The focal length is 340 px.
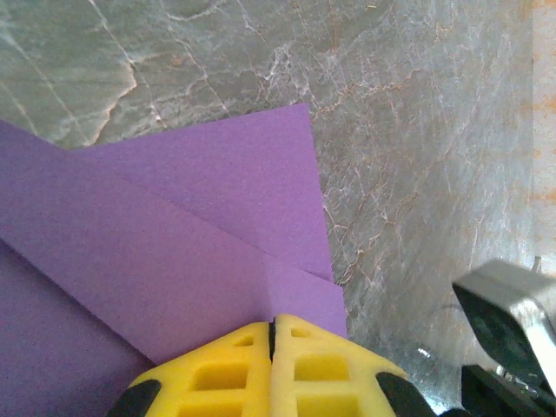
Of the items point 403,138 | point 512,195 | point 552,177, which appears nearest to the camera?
point 403,138

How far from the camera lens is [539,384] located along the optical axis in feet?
0.404

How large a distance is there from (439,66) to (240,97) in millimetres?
158

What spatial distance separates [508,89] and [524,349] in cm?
31.7

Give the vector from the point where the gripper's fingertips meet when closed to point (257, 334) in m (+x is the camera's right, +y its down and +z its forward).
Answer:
(-0.005, -0.005, -0.013)

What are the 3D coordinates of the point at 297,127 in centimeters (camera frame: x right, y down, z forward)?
(0.7, -2.5, 10.4)

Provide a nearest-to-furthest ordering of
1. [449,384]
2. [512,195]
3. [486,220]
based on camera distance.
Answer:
[449,384], [486,220], [512,195]

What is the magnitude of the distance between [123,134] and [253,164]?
0.034m

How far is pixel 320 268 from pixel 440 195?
125 mm

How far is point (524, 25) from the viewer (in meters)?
0.396

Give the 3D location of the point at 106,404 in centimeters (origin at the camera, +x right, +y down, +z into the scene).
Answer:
(-3.4, 3.9, 6.8)

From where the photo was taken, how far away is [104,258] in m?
0.066

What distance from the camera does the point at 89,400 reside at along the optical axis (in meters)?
0.066

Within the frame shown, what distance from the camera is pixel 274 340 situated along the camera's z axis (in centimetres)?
7.7

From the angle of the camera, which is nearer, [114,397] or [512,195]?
[114,397]

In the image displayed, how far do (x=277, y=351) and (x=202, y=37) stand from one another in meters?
0.073

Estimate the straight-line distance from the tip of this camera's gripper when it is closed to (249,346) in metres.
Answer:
0.020

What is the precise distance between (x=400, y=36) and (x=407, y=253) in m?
0.104

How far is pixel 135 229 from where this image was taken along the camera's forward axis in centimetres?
7.0

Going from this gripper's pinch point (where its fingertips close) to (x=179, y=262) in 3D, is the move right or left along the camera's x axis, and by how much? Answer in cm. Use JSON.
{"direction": "left", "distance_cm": 2.2}

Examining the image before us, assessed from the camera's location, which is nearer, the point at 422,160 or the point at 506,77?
the point at 422,160

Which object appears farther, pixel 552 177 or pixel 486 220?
pixel 552 177

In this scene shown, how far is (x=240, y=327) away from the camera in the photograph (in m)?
0.089

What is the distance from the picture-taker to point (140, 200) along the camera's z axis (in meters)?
0.070

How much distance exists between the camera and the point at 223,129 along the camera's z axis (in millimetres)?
85

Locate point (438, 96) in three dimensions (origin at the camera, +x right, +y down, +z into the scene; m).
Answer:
(0.095, -0.065, 0.196)

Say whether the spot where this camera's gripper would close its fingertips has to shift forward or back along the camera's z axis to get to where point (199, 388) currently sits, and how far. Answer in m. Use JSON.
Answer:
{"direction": "back", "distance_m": 0.034}
